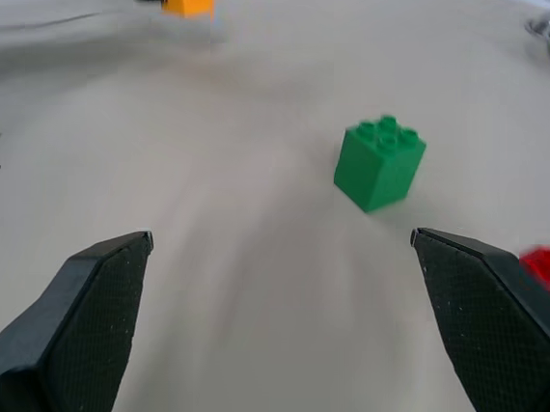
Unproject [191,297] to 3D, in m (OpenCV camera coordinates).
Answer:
(-0.038, 0.041, 0.170)

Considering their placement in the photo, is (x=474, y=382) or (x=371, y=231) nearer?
(x=474, y=382)

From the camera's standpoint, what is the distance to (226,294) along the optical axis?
172mm

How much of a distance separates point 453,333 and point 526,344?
0.072 feet

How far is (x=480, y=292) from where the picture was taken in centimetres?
7.3

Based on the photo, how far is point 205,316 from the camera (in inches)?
6.42

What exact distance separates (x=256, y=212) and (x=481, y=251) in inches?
5.73

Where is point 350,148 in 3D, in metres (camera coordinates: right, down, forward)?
(0.042, -0.032, 0.211)

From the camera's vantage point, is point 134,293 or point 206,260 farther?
point 206,260

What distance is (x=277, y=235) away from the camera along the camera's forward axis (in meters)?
0.201

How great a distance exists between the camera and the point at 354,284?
0.181m

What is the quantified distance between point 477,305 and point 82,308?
0.238 feet

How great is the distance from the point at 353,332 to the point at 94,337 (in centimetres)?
11.9

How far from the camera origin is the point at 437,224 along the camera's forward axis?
0.217 m

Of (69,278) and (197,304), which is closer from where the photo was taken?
(69,278)

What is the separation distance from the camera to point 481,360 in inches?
2.84

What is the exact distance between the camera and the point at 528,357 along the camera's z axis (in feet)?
0.199

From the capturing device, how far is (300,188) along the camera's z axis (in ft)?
0.759

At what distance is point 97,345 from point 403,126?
27.0 cm

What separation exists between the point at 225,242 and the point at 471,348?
5.35 inches

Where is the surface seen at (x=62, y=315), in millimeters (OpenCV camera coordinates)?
(-34, 18, 59)
